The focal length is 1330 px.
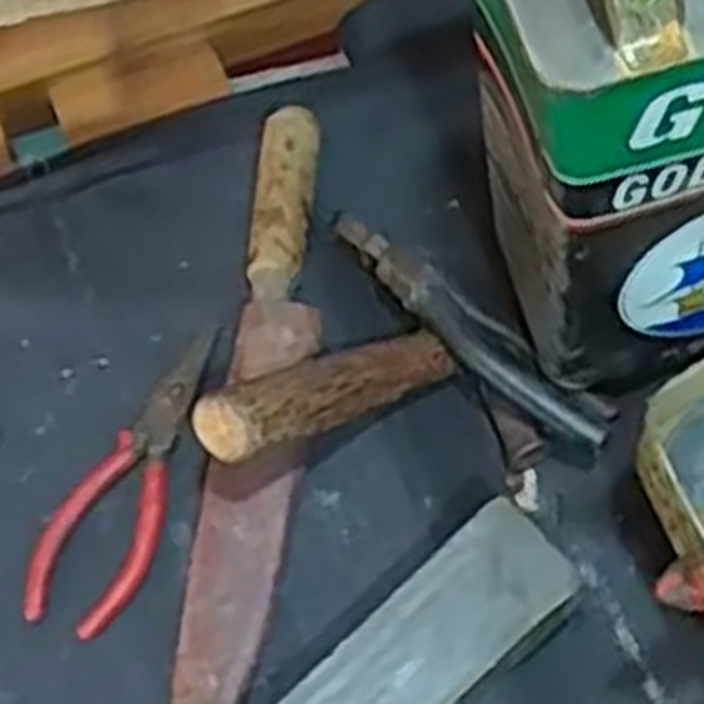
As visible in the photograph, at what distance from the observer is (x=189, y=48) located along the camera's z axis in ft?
2.359

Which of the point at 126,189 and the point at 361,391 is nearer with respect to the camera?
the point at 361,391

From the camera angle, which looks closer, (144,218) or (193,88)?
(144,218)

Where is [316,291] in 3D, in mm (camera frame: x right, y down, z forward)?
(-18, -31, 682)

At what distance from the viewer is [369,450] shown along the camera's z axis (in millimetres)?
615

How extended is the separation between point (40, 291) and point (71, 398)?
5.8 cm

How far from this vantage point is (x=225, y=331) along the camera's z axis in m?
0.627

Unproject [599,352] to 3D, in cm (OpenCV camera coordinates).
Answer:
(11.0, 0.0, 58.7)

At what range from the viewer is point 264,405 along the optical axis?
1.727 ft

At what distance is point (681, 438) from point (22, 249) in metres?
0.328

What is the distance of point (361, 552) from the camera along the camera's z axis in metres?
0.589

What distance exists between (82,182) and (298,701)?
29.0 centimetres

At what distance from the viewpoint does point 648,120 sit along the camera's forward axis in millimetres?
417

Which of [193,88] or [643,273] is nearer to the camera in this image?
[643,273]

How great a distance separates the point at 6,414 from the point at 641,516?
29.3cm

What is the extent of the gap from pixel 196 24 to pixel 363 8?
0.096 meters

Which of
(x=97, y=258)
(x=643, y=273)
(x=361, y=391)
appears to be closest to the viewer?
(x=643, y=273)

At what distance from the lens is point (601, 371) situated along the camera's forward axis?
59.9 centimetres

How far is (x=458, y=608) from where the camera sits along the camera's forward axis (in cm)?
53.2

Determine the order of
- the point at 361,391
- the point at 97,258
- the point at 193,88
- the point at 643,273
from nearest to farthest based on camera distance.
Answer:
the point at 643,273 < the point at 361,391 < the point at 97,258 < the point at 193,88

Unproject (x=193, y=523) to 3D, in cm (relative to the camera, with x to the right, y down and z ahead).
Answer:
(-6.8, 7.4, 59.2)

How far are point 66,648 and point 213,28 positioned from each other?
330 millimetres

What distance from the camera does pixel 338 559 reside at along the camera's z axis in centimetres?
58.7
